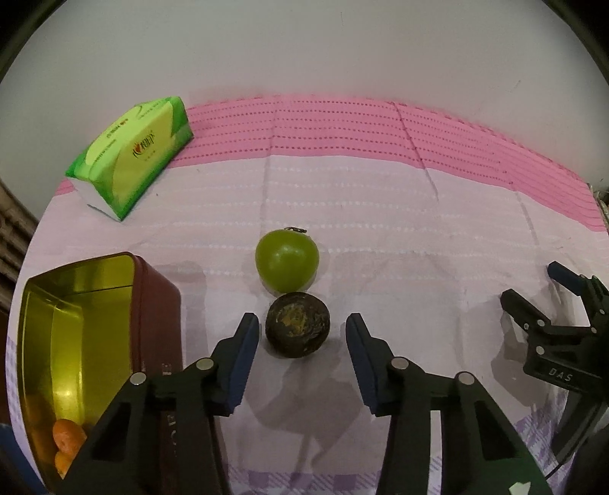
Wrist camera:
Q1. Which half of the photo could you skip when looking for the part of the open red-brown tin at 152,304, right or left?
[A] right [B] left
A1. [A]

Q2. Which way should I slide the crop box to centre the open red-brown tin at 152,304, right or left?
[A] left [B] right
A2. [A]

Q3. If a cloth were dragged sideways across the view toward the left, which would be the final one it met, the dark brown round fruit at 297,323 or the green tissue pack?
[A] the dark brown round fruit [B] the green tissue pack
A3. [B]

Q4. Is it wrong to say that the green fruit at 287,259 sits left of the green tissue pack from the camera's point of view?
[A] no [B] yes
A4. [B]

